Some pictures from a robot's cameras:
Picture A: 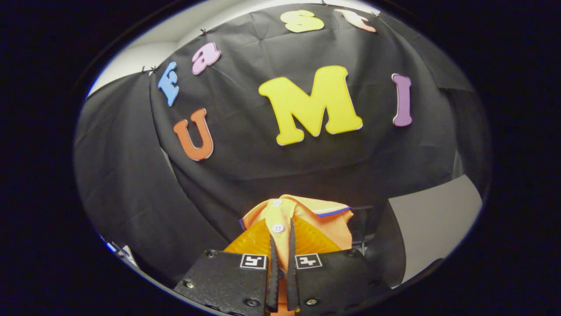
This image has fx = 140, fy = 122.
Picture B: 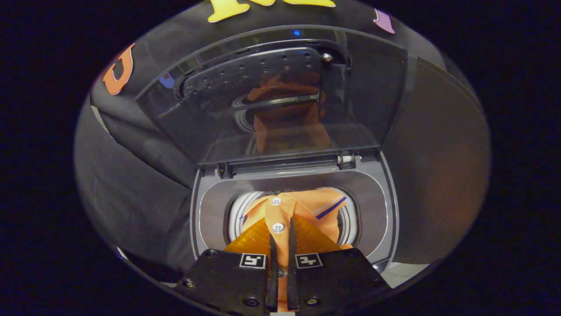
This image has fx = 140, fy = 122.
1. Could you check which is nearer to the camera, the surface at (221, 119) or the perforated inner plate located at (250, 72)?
the perforated inner plate located at (250, 72)
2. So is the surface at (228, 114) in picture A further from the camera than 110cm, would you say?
nope
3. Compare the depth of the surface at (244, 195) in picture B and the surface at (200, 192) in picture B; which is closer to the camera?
the surface at (200, 192) in picture B
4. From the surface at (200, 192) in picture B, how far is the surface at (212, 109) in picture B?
17.0cm
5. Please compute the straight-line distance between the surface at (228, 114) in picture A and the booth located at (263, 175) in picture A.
36.0cm
